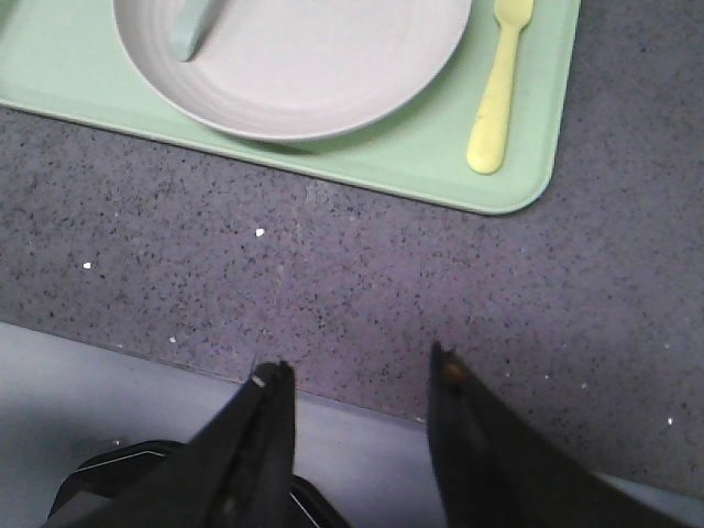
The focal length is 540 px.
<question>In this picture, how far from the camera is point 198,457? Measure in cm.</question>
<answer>From the look of it, point 198,457 is 7.7 centimeters from the camera.</answer>
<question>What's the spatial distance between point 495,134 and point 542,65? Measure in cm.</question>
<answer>The real-world distance between point 495,134 and point 542,65 is approximately 6.4 centimeters.</answer>
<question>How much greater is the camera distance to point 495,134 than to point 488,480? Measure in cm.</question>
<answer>In this image, point 495,134 is behind point 488,480 by roughly 25.2 centimeters.</answer>
